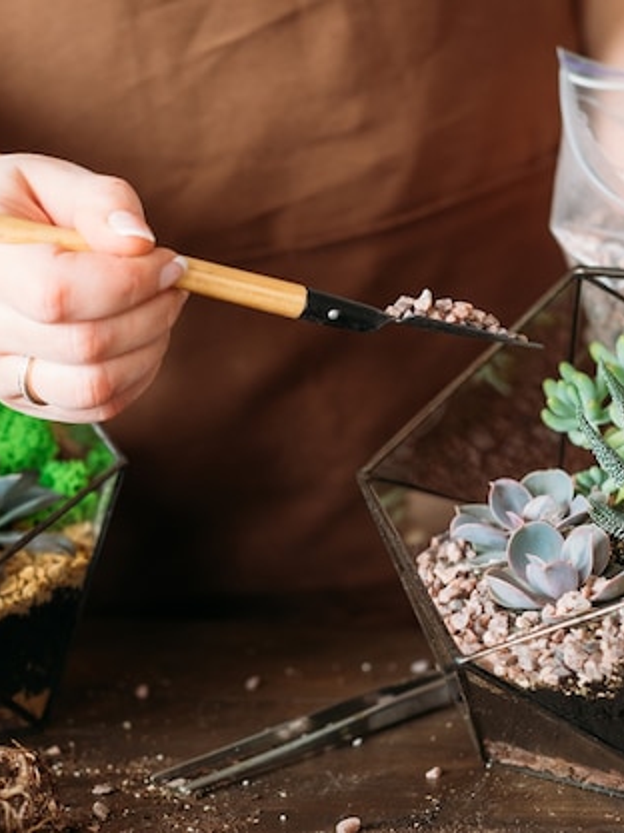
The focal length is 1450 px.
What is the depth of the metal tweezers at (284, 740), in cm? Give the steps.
Opposite edges: (161, 788), (453, 682)
True size across the view ≈ 16.4 cm
Size in the image = √((453 - 161)² + (788 - 682)²) = 311 px
Depth = focal length × true size / size in the image = 1450 × 16.4 / 311 = 76.5 cm
